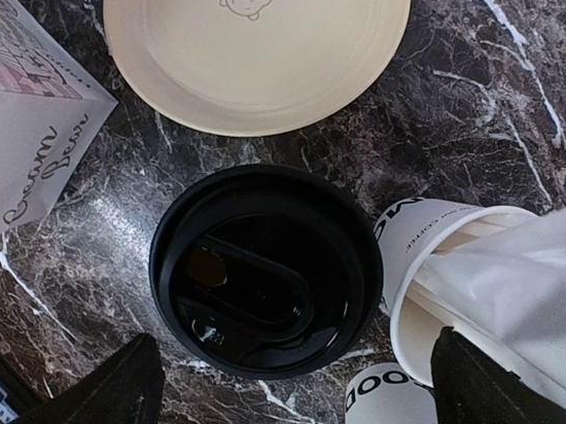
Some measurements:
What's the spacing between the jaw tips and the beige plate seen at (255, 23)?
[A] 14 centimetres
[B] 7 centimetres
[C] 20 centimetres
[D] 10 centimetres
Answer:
[C] 20 centimetres
